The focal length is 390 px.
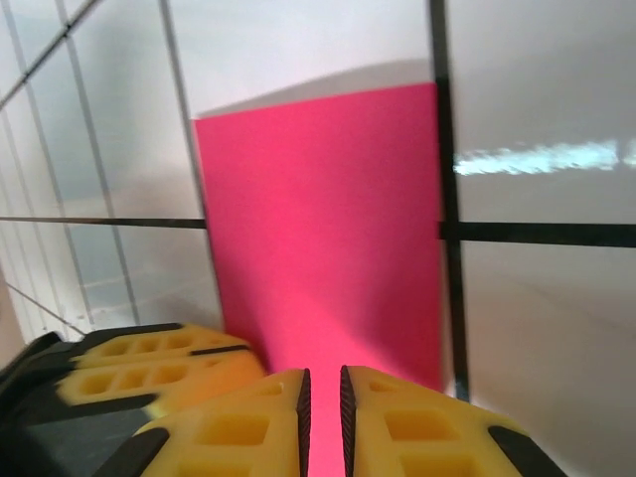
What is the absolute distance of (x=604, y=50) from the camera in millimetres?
60

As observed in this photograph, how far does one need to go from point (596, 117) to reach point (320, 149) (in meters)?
0.06

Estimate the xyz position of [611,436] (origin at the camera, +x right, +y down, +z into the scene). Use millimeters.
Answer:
(55, 36, 73)

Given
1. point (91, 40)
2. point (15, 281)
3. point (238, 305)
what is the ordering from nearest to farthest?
point (238, 305)
point (91, 40)
point (15, 281)

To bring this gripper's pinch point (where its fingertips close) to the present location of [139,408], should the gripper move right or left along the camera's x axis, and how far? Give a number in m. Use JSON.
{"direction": "left", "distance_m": 0.054}

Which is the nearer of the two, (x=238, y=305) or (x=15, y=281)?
(x=238, y=305)

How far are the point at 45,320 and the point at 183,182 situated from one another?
0.40 metres

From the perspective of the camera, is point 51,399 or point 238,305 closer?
point 51,399

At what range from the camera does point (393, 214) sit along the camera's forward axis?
94mm

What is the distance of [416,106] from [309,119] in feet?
0.10

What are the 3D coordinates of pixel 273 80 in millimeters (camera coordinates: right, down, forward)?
(-12, -45, 110)

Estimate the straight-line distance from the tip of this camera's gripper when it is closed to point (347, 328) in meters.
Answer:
0.02

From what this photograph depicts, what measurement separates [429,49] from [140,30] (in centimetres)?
12.4

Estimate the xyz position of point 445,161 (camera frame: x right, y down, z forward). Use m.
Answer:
(0.027, -0.017, 0.082)

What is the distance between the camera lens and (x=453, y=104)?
7.8 cm

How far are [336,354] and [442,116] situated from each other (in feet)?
0.24

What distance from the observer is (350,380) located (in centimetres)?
8.1

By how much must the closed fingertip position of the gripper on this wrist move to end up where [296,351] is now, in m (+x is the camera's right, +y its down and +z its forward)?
(-0.009, 0.002, 0.040)

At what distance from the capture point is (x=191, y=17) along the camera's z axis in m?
0.13

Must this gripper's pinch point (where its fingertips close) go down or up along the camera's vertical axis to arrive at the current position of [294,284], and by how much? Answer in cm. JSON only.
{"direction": "up", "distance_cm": 2.1}

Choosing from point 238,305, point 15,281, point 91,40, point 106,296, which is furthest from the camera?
point 15,281

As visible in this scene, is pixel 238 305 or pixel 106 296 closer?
pixel 238 305

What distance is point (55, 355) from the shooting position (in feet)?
0.48

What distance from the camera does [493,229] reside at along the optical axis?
0.258 feet

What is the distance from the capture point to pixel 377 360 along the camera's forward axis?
0.11m

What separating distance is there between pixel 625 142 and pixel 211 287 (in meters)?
0.14

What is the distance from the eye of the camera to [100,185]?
0.723ft
